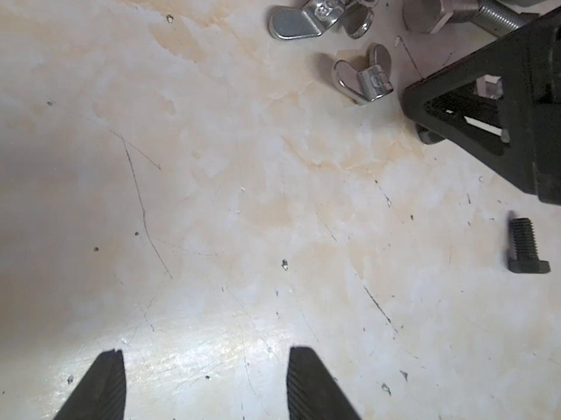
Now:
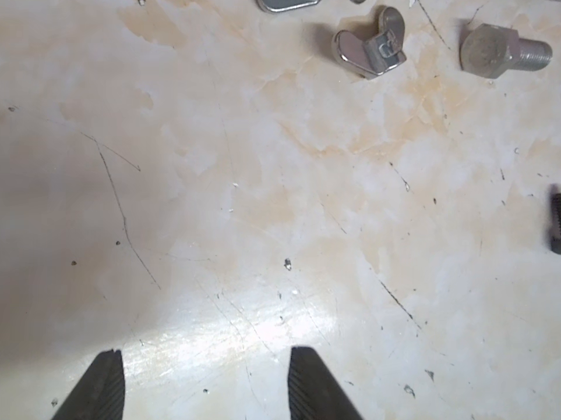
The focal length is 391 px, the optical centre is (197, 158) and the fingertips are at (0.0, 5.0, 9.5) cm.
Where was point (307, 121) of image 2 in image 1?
[306, 137]
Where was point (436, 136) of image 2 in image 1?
[414, 160]
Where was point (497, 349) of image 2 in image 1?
[462, 356]
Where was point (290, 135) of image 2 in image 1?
[291, 148]
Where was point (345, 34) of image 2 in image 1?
[342, 64]
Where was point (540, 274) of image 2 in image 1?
[499, 290]
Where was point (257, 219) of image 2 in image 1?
[260, 221]
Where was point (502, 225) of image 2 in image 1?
[468, 243]
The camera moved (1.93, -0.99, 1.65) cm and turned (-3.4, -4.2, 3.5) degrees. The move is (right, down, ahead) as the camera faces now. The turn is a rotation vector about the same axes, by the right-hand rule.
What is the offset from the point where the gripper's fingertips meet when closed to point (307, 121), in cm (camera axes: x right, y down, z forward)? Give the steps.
Same point in image 1: (306, 137)
Lens distortion: small
With the camera's turn undone = (306, 137) rotated by (3.4, 4.2, -3.5) degrees = (336, 105)
Parallax in x = 336 - 307 = 29 px
Pixels from centre = 336 - 197 = 139 px
Depth = (focal length * move right - pixels from centre * move ahead) / parallax = (391 * 1.93 - 139 * 1.65) / 29 = (754.63 - 229.35) / 29 = 525.28 / 29 = 18.1 cm
Right of the camera = (x - centre x) * depth / focal length = (307 - 197) * 18.1 / 391 = 5.1 cm
Down from the camera = (y - centre y) * depth / focal length = (121 - 158) * 18.1 / 391 = -1.7 cm
Offset = (right, down, depth) - fingertips = (5.1, -1.7, 18.1) - (0.0, 5.0, 9.5) = (5.1, -6.7, 8.6) cm
Between the fingers? no
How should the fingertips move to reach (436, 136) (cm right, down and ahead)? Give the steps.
Same point in image 1: (414, 160)
Lens distortion: small
With the camera's turn undone = (414, 160) rotated by (3.4, 4.2, -3.5) degrees = (453, 122)
Parallax in x = 453 - 436 = 17 px
Pixels from centre = 453 - 197 = 256 px
Depth = (focal length * move right - pixels from centre * move ahead) / parallax = (391 * 1.93 - 256 * 1.65) / 17 = (754.63 - 422.4) / 17 = 332.23 / 17 = 19.5 cm
Right of the camera = (x - centre x) * depth / focal length = (436 - 197) * 19.5 / 391 = 11.9 cm
Down from the camera = (y - centre y) * depth / focal length = (136 - 158) * 19.5 / 391 = -1.1 cm
Offset = (right, down, depth) - fingertips = (11.9, -1.1, 19.5) - (0.0, 5.0, 9.5) = (11.9, -6.1, 10.0) cm
Between the fingers? no
